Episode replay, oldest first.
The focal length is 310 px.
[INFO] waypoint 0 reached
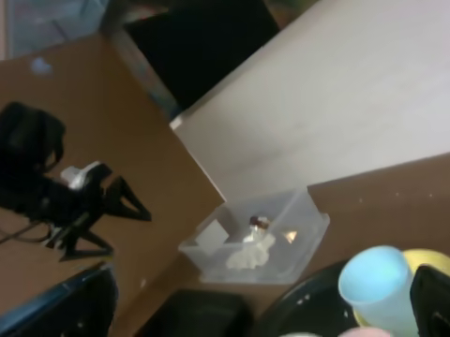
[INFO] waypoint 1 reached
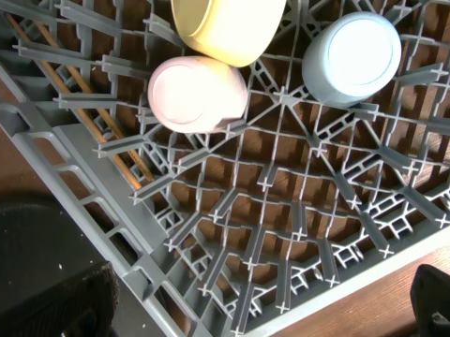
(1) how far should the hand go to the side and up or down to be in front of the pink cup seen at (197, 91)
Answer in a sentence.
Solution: In the plane at right angles to the fingers, the tool must move to align with the pink cup seen at (197, 91) by 49 mm to the left and 28 mm up.
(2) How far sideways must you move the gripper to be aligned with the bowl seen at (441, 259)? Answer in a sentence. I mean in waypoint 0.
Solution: The off-center distance of the bowl seen at (441, 259) from the gripper centerline is 200 mm to the right.
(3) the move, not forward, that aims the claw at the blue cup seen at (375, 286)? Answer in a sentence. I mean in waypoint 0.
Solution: Lining the jaws up with the blue cup seen at (375, 286) requires a translation of 131 mm to the right and 197 mm down.
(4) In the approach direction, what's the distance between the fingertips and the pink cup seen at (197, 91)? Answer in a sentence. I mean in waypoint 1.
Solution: Moving straight along its axis, the tool tip reaches the level of the pink cup seen at (197, 91) after 162 mm.
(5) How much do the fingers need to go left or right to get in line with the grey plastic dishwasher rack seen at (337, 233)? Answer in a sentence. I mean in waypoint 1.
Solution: The arm's lateral step to align the jaws with the grey plastic dishwasher rack seen at (337, 233) is 89 mm to the right.
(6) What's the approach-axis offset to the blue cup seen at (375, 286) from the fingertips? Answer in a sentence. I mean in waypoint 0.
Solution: The remaining forward travel before the fingers are even with the blue cup seen at (375, 286) is 188 mm.
